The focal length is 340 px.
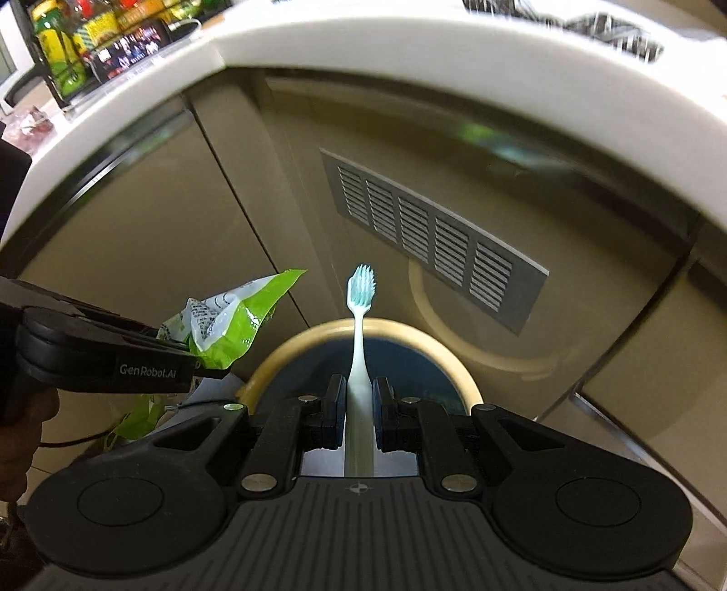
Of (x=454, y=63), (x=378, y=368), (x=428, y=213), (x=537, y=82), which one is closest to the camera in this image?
(x=537, y=82)

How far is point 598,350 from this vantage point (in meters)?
0.185

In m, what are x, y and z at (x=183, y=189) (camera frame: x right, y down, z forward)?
(-0.197, -0.130, 0.327)

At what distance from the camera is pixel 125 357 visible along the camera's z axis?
0.114 metres

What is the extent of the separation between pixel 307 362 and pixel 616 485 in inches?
15.90

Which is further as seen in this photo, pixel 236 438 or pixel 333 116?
pixel 333 116

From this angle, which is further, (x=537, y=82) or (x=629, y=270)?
(x=629, y=270)

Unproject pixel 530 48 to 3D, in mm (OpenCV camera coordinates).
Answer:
(61, -93, 85)

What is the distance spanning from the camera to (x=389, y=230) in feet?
1.009

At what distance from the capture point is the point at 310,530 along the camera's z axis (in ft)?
0.147

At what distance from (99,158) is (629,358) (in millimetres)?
464

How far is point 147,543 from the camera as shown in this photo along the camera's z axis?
0.114 ft

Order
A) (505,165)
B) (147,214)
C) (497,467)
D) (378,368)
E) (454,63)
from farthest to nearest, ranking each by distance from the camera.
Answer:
1. (378,368)
2. (147,214)
3. (505,165)
4. (454,63)
5. (497,467)

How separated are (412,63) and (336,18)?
5.7cm

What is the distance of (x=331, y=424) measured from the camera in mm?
92

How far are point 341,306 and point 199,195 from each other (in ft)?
1.152

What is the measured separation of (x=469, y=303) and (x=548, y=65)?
0.218m

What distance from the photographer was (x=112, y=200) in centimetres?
27.0

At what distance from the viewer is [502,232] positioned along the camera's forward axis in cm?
19.8

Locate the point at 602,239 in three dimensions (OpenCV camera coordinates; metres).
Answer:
(0.123, -0.034, 0.137)

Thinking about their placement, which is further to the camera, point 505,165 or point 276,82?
point 276,82

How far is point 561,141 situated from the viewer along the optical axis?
121 millimetres

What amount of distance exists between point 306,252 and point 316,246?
2.3 cm
